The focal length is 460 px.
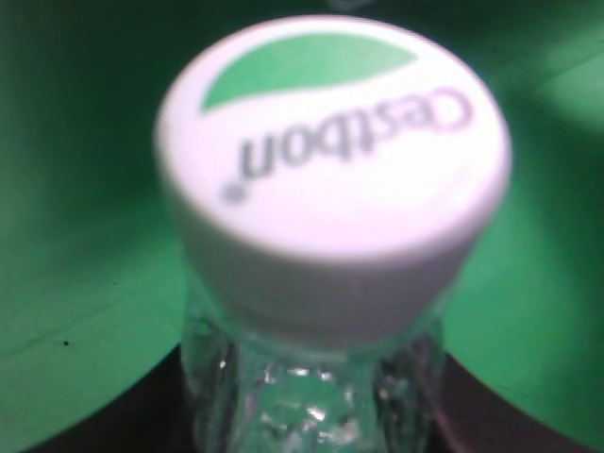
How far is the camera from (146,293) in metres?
0.34

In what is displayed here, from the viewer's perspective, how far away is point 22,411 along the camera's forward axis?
318 millimetres

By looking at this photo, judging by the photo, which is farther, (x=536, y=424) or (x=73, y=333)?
(x=73, y=333)

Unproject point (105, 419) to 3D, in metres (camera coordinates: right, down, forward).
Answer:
(-0.028, 0.030, 0.067)

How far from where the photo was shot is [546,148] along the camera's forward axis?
0.37 metres

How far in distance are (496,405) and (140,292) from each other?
1.022 ft

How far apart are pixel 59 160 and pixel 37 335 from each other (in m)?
0.14

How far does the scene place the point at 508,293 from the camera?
1.079ft

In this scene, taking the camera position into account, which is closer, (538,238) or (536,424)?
(536,424)

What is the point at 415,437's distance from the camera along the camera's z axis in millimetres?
81

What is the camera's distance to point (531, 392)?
0.30 metres

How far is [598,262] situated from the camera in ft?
1.09

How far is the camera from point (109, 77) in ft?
1.38

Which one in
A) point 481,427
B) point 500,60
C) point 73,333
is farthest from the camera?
point 500,60

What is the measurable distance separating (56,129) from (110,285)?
6.03 inches

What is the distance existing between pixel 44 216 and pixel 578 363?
404 mm

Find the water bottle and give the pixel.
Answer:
(330,189)

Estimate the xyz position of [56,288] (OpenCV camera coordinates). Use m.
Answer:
(-0.183, 0.058, 0.349)
